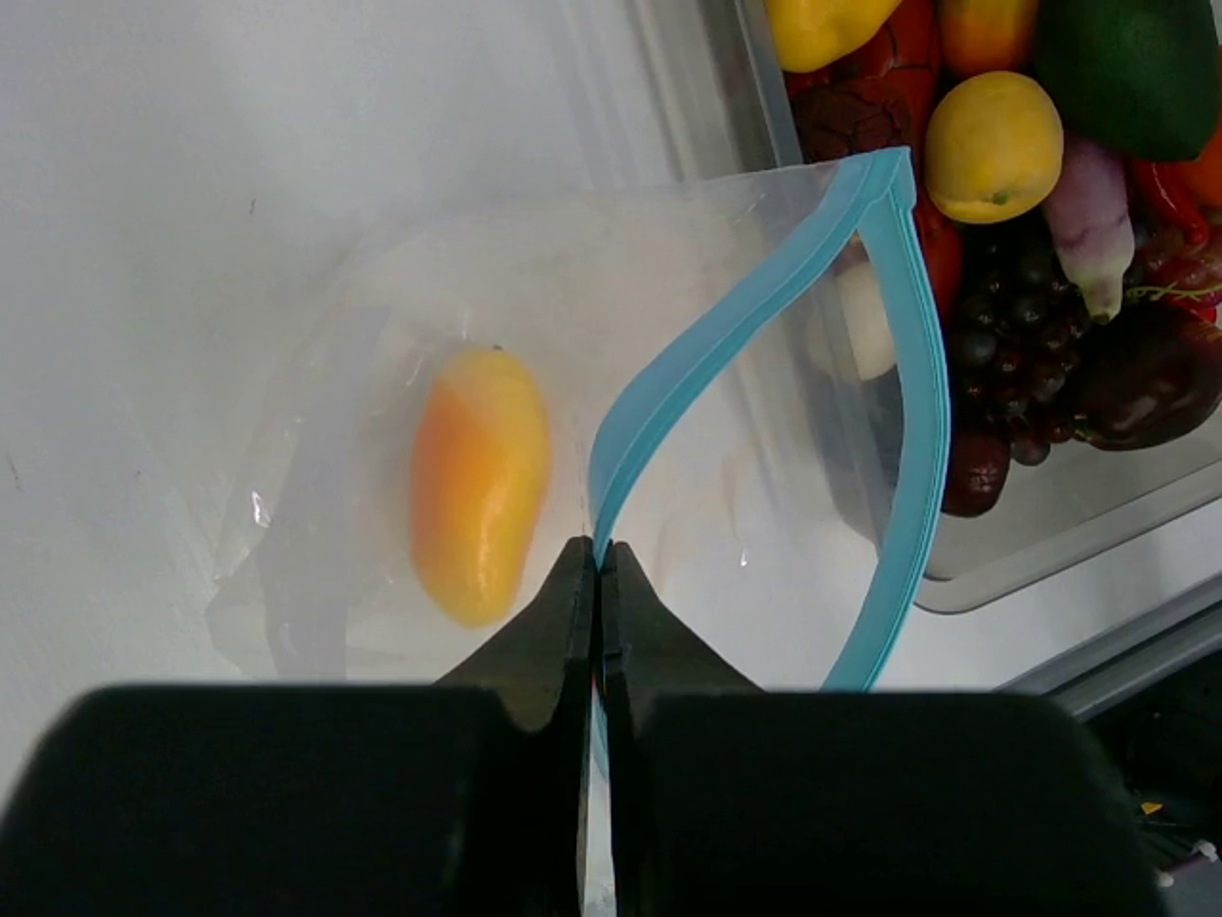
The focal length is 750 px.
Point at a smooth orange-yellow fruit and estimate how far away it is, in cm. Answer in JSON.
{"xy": [482, 449], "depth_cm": 30.4}
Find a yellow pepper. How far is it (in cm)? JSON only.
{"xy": [816, 33], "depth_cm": 30.6}
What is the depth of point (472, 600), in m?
0.302
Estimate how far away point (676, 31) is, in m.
0.372
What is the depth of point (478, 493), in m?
0.300
